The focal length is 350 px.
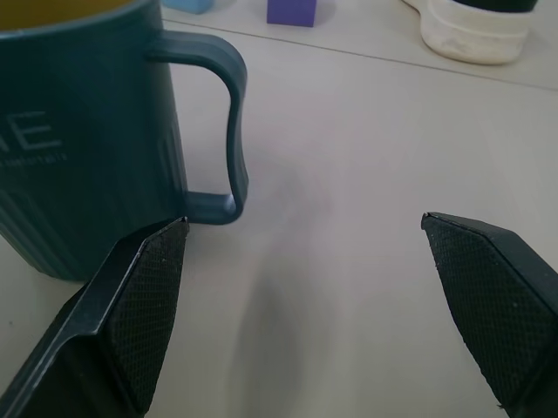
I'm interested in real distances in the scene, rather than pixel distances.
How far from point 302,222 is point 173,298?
0.100 metres

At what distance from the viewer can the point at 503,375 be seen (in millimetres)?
66

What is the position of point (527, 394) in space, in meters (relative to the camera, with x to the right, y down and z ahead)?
(0.045, 0.033, 0.060)

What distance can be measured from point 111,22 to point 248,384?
0.394ft

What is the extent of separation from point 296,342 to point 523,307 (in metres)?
0.089

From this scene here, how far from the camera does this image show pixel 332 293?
14.9cm

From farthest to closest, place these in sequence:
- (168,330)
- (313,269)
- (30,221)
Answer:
(313,269), (30,221), (168,330)

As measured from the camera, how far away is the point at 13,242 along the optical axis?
0.125 metres

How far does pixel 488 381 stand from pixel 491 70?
1.133 ft

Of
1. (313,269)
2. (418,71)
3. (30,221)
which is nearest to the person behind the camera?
(30,221)

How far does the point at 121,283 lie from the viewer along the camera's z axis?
0.062 m

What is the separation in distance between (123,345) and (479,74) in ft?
1.221

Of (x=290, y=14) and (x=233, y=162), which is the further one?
(x=290, y=14)

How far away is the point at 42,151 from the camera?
92mm

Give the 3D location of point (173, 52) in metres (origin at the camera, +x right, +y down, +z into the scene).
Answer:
(-0.030, -0.046, 0.100)

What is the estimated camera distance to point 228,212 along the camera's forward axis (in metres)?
0.154

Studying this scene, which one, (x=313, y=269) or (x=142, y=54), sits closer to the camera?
(x=142, y=54)

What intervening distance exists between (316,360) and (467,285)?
0.072 meters

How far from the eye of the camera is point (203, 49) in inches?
4.06

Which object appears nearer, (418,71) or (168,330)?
(168,330)

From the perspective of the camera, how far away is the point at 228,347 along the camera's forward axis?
131mm

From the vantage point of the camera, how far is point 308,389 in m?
0.124

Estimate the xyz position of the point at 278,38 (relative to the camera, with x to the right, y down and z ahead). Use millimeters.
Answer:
(4, -167, 336)
